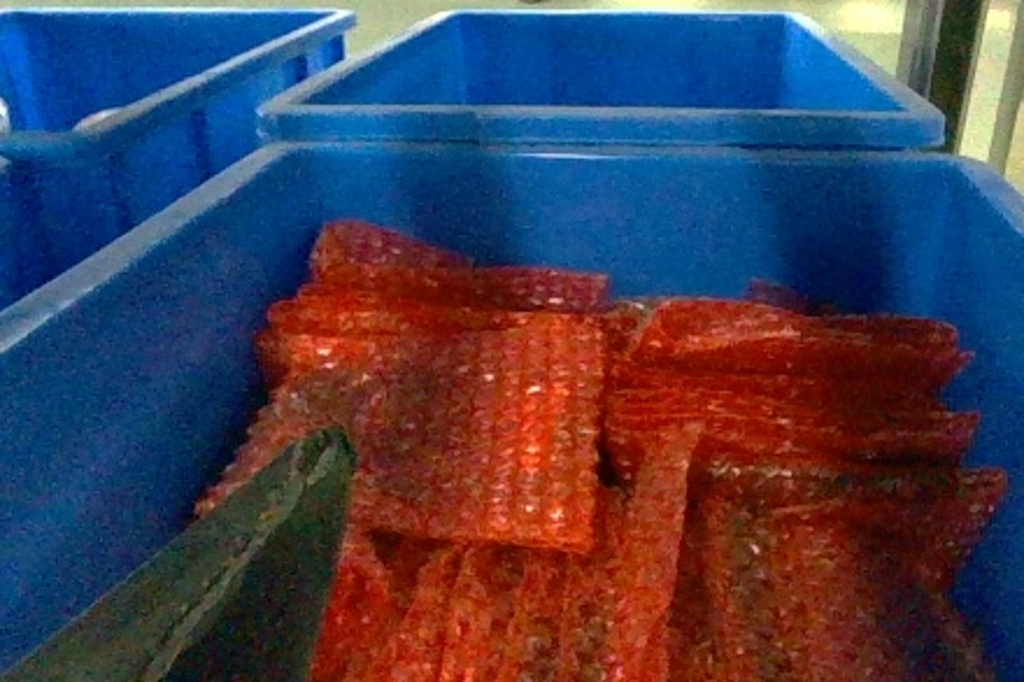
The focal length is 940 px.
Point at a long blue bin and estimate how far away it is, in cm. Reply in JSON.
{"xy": [517, 77], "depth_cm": 90.0}
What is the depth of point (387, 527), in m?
0.302
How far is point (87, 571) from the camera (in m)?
0.290
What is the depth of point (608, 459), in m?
0.346
